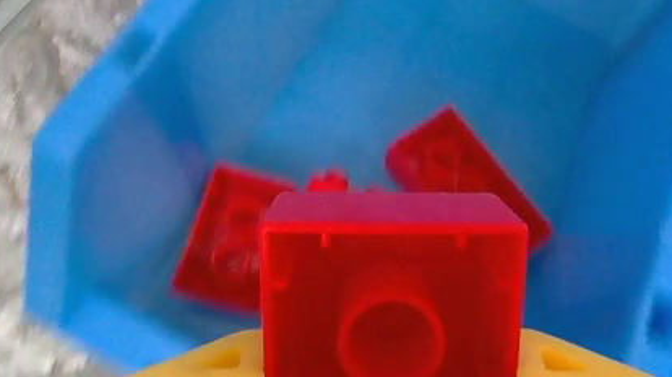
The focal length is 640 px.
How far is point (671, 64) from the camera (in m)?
0.214
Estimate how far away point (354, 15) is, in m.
0.294
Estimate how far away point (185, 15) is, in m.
0.161
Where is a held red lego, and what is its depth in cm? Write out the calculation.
Pixel: (390, 358)
Edges: (265, 355), (518, 355)
Apparent size = 518 - 265 = 253 px
Physical size ≈ 2.3 cm
Distance from the camera = focal length * physical size / apparent size = 640 * 2.3 / 253 = 5.8 cm
